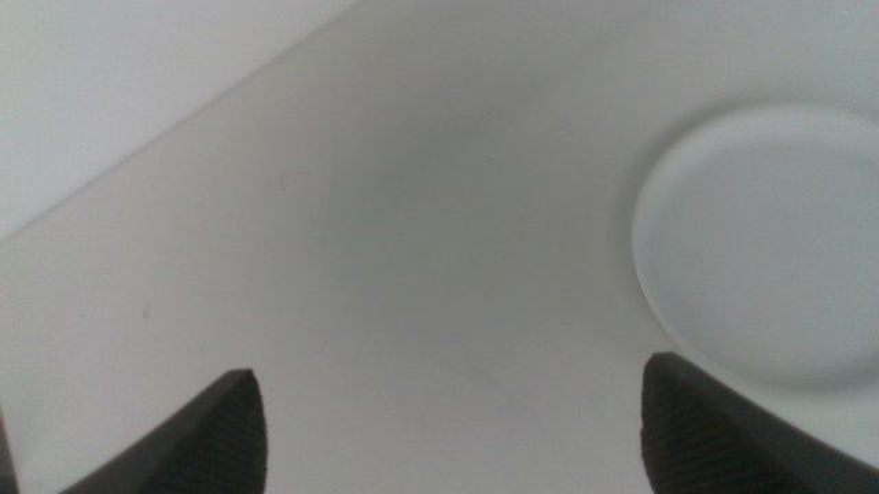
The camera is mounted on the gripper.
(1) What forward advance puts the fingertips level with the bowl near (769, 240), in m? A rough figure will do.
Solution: 0.26
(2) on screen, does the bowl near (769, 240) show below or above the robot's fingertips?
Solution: above
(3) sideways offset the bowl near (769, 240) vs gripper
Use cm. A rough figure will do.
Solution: right: 20
